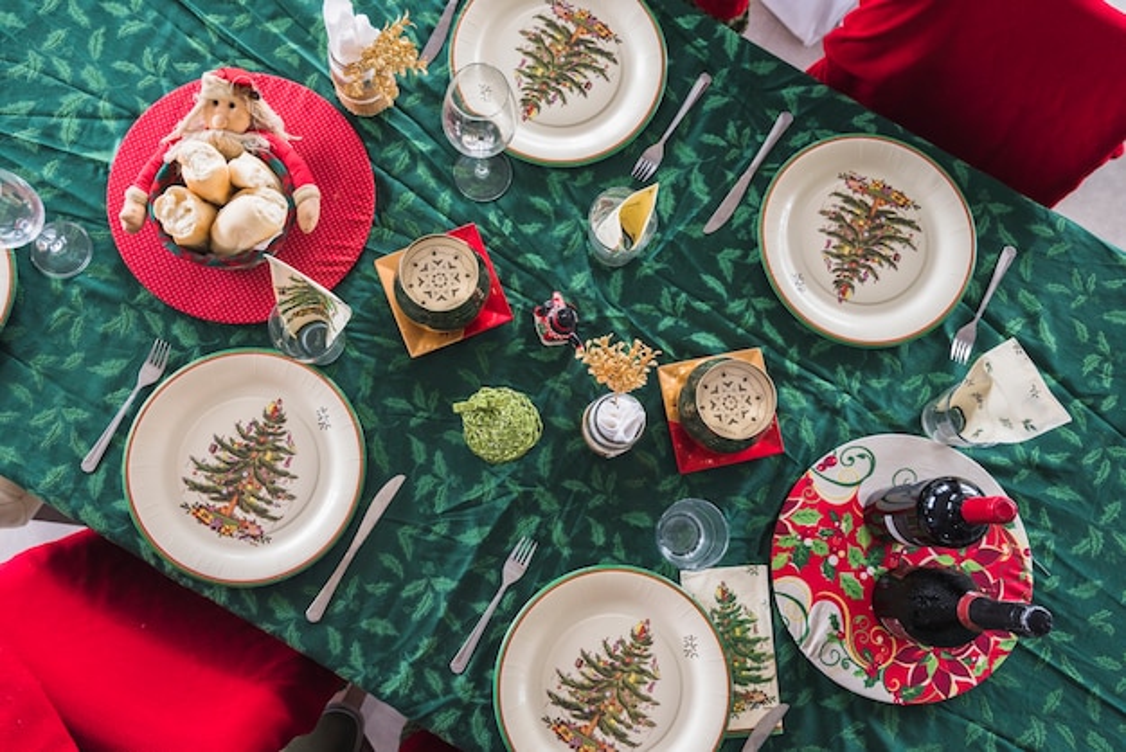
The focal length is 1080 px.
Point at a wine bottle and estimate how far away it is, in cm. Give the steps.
Pixel: (948, 608)
Endpoints: (873, 596), (1051, 625)
Size in the image = √((1051 - 873)² + (625 - 596)²) = 180 px
True size ≈ 18.9 cm
Distance from the camera = focal length · true size / size in the image = 1080 · 18.9 / 180 = 113.4 cm
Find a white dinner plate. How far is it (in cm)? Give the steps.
Pixel: (243, 463)
Endpoints: (134, 517), (355, 416)
Size in the image = √((355 - 134)² + (517 - 416)²) = 243 px
True size ≈ 25.7 cm
Distance from the camera = focal length · true size / size in the image = 1080 · 25.7 / 243 = 114.2 cm
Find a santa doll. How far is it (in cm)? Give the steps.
Pixel: (231, 137)
Endpoints: (141, 170), (295, 137)
Size in the image = √((295 - 141)² + (170 - 137)²) = 157 px
True size ≈ 16.2 cm
Distance from the camera = focal length · true size / size in the image = 1080 · 16.2 / 157 = 111.4 cm
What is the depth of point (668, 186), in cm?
124.7
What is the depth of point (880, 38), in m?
1.353
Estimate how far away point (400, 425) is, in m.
1.176
